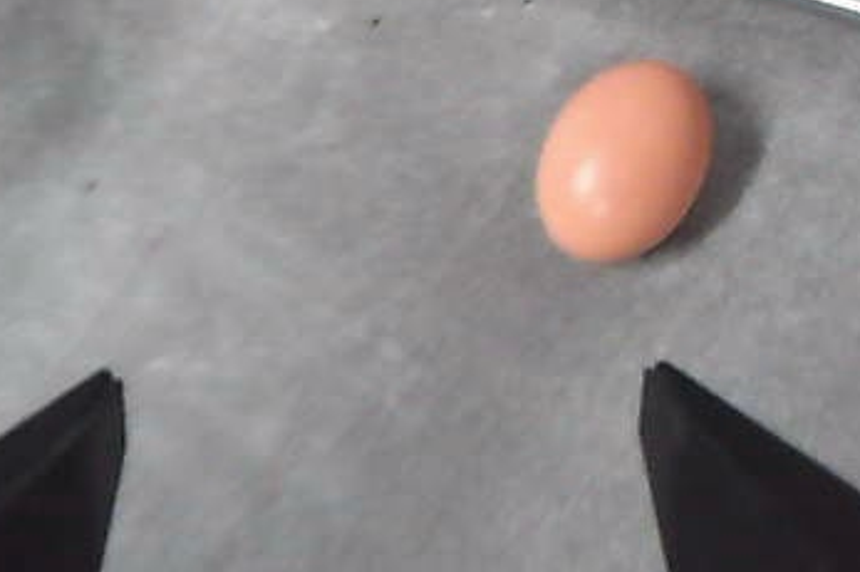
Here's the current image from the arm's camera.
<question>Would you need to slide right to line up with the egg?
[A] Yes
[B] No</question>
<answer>A</answer>
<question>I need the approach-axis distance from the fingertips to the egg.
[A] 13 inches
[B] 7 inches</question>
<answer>B</answer>
